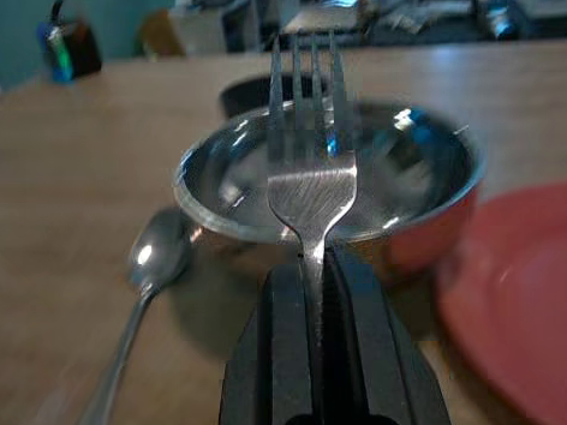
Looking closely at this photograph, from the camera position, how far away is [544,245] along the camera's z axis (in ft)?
0.871

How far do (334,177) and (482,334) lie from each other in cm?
13.1

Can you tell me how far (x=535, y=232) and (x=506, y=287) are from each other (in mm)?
44

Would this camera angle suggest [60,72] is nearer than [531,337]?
No

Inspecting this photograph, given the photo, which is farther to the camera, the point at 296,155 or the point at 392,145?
the point at 392,145

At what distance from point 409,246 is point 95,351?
16.7cm

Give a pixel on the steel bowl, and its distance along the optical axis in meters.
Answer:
[401,178], 0.287 meters

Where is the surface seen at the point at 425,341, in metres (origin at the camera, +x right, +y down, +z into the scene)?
(0.066, 0.060, 0.231)

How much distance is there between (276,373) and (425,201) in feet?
0.717

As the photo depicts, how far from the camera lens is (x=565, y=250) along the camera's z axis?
262 mm

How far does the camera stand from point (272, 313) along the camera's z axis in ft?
0.264

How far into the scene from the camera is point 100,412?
21.9cm

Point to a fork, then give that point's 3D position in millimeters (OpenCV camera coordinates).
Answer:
[311,157], at (8, -16, 143)

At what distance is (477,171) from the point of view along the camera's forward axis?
9.32 inches

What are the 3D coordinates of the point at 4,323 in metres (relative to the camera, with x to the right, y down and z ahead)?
(-0.165, 0.065, 0.280)

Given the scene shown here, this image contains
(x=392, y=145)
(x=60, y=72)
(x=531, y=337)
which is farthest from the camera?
(x=60, y=72)

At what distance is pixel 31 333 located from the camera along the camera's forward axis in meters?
0.270

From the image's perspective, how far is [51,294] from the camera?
11.71 inches

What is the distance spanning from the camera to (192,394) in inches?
8.78
